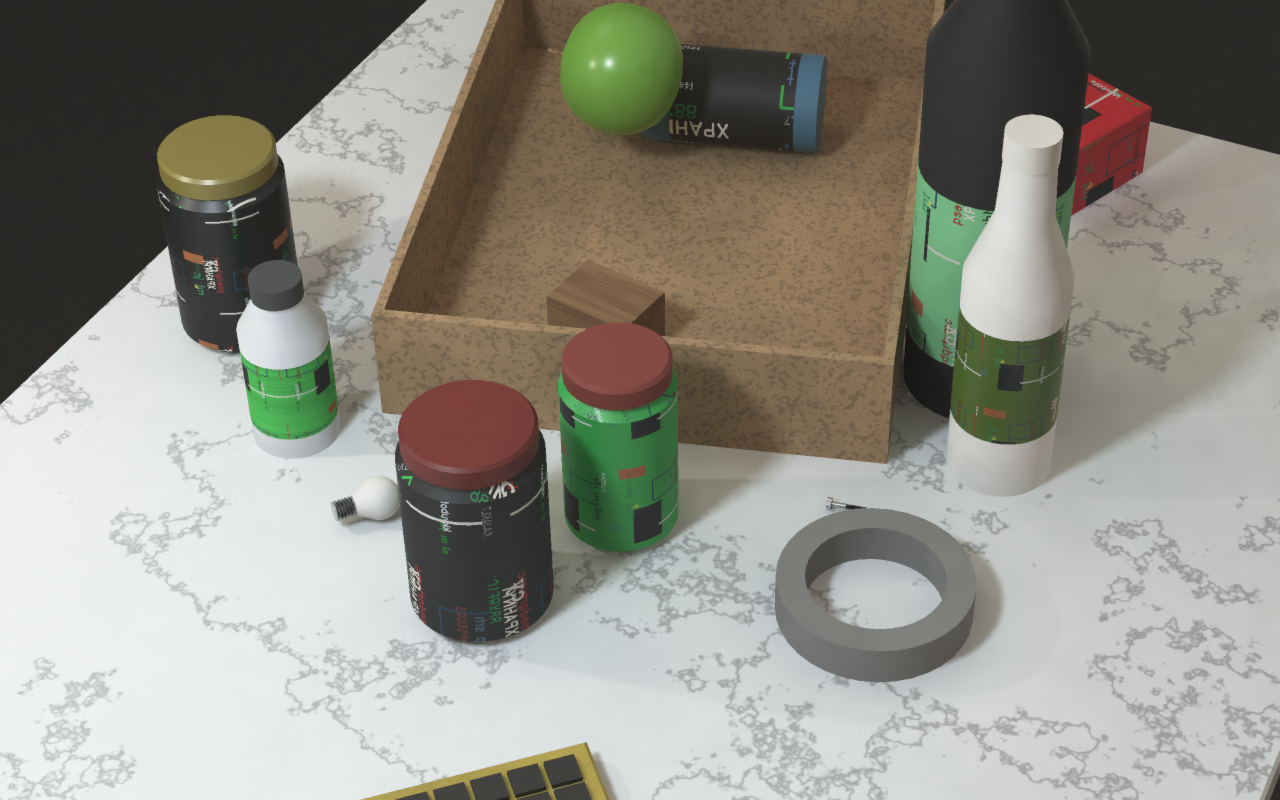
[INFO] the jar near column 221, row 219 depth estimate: 143cm.
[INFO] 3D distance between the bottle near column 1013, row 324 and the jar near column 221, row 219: 46cm.
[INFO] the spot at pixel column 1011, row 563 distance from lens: 135cm.
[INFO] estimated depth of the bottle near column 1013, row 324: 131cm.
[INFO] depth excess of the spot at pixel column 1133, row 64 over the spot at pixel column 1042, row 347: 172cm.
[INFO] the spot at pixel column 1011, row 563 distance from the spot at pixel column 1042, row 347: 12cm.
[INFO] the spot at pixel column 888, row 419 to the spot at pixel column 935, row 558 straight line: 10cm.
